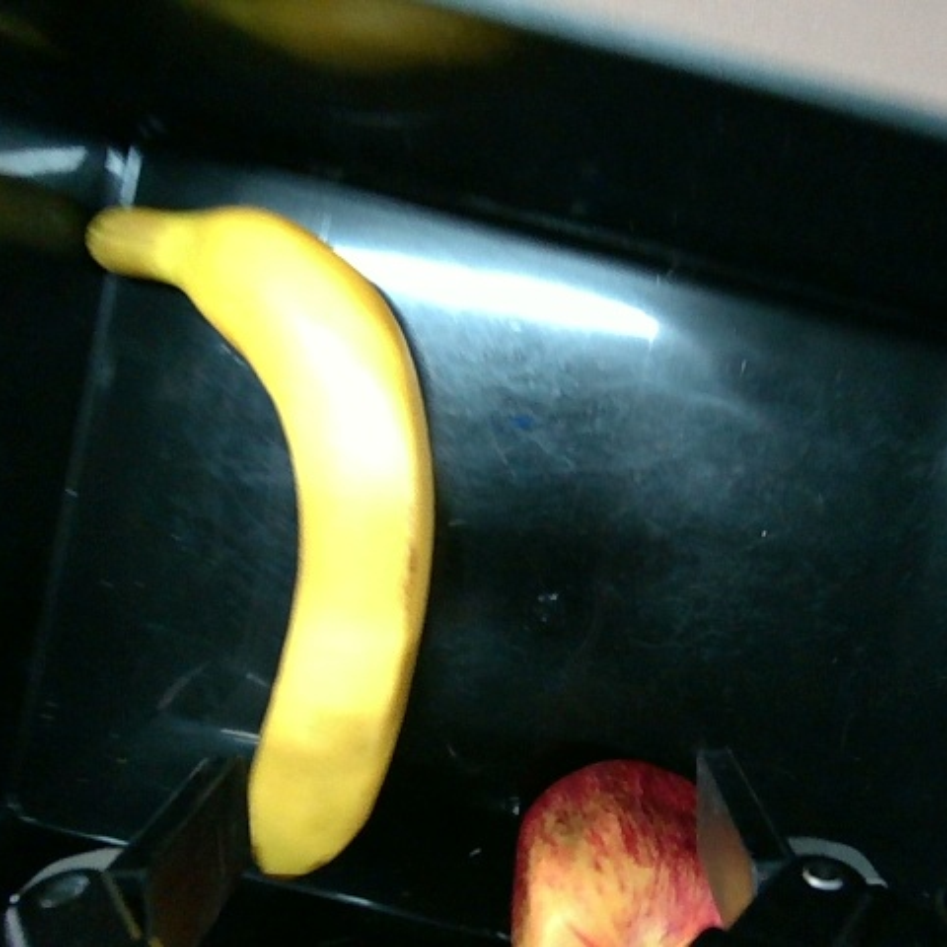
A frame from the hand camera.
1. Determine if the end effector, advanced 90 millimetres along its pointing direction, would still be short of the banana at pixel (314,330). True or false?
false
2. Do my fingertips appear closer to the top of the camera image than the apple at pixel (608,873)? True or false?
true
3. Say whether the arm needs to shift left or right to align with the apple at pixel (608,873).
right
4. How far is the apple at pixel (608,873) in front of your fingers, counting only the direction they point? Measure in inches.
0.6
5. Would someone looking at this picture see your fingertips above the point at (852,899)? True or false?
true
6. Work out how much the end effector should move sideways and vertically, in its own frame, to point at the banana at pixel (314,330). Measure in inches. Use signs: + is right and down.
-1.7, -3.8
